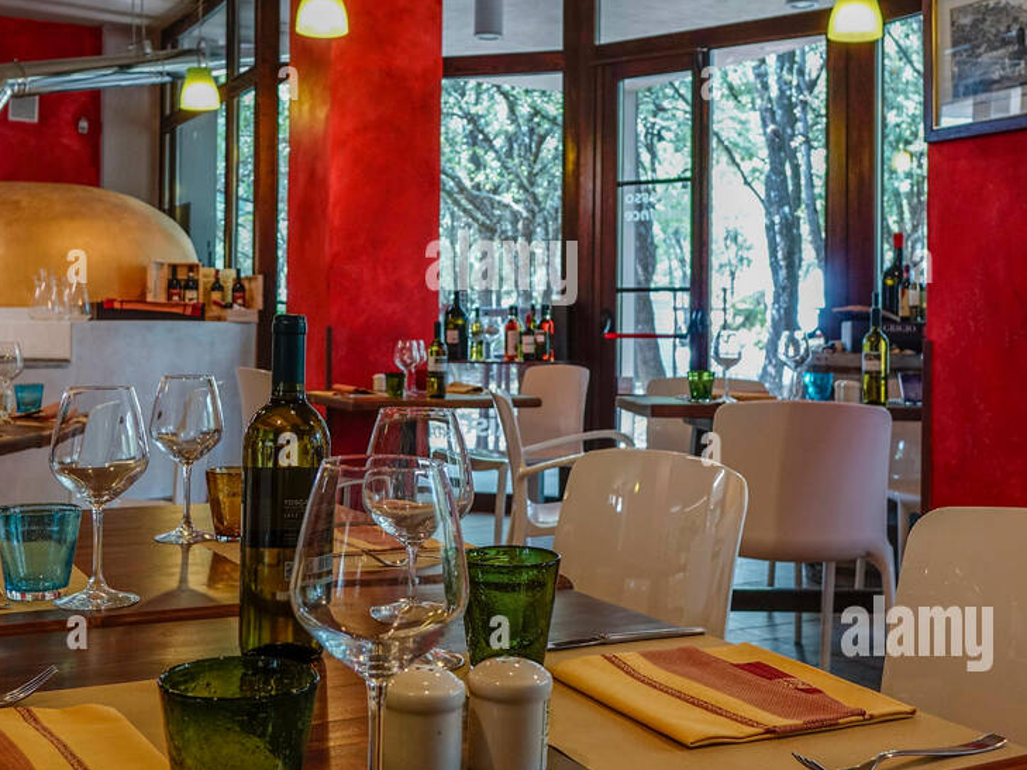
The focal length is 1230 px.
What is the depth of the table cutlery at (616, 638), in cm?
120.7
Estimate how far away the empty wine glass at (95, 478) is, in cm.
134.9
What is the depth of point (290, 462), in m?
1.08
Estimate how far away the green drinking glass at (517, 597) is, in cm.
103.2
